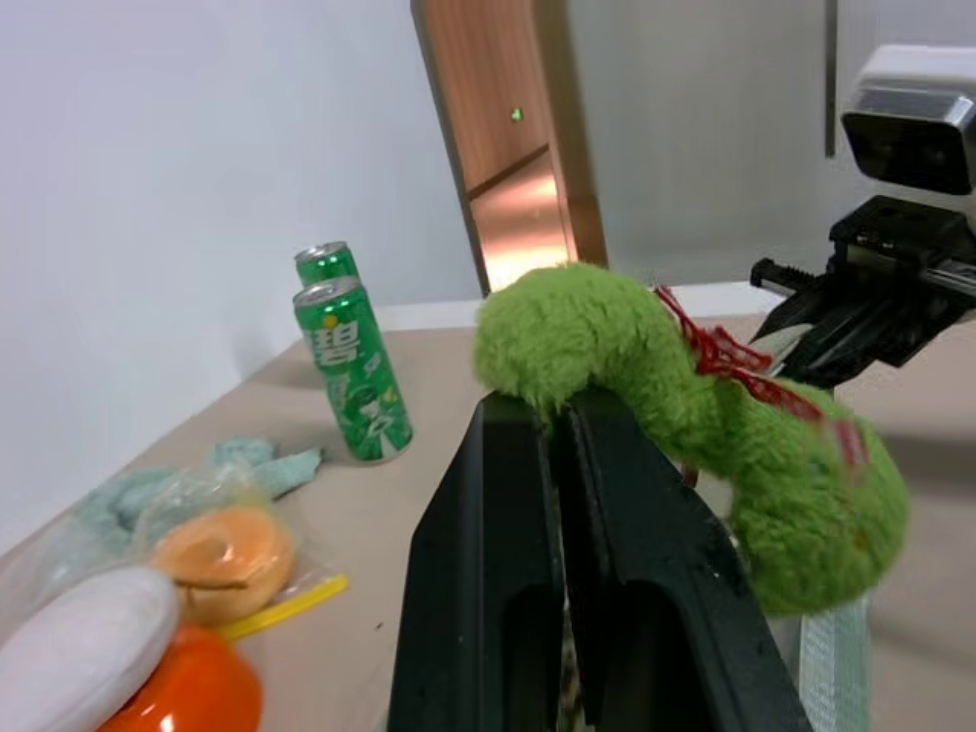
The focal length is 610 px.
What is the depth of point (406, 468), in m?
0.48
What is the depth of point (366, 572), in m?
0.38
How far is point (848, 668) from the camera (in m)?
0.25
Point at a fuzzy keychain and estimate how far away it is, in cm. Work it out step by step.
Pixel: (671, 401)
Edge pixels: (518, 278), (885, 573)
Apparent size = √((885 - 518)² + (573 - 278)²) = 471 px
Physical size ≈ 7.8 cm
Distance = focal length × physical size / apparent size = 610 × 7.8 / 471 = 10.1 cm
